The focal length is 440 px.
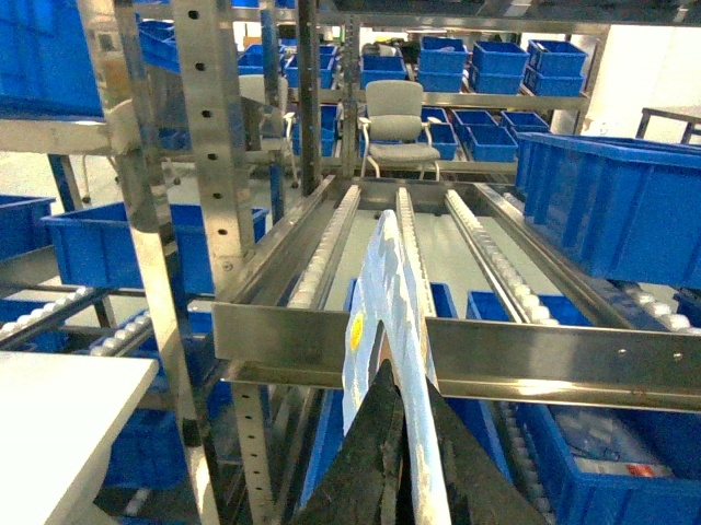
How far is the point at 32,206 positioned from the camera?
4.461 feet

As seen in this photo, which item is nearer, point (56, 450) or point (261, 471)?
point (56, 450)

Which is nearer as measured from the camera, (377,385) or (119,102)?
(377,385)

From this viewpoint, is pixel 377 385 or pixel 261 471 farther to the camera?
pixel 261 471

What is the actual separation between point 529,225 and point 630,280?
28.8cm

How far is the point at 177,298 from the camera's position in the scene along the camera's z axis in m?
0.602

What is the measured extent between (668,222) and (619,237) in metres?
0.061

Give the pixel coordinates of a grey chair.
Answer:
(397, 121)

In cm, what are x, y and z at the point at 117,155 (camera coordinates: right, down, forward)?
(-26.8, -12.7, 48.2)

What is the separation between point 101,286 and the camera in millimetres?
1115

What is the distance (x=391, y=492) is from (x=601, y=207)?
0.628 metres

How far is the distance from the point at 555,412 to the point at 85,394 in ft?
3.446

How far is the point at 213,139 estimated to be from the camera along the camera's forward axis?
19.70 inches

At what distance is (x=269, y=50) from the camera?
3.583 ft

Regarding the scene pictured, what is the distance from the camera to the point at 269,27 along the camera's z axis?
1.092 m

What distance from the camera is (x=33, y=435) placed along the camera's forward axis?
504 mm

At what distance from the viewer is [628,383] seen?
19.83 inches

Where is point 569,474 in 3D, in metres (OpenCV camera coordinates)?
(0.382, 0.374, 0.803)
